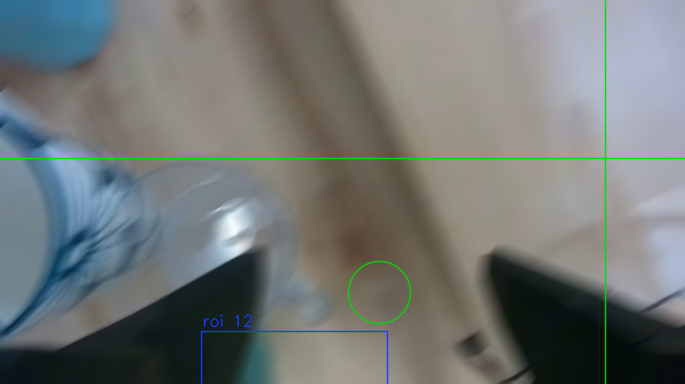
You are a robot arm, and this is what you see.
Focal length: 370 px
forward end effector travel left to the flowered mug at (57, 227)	15 millimetres.
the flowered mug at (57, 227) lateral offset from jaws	Left: 107 millimetres.
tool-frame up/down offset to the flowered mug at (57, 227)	Up: 6 millimetres.
